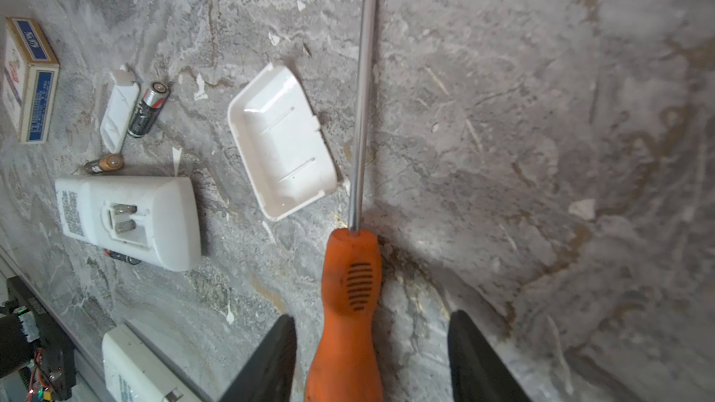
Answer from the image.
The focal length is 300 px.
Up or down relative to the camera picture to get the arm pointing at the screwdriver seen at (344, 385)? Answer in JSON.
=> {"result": "down"}
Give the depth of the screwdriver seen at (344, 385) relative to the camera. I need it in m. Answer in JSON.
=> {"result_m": 0.104}
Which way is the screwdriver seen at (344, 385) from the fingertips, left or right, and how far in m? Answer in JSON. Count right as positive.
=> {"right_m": -0.007}
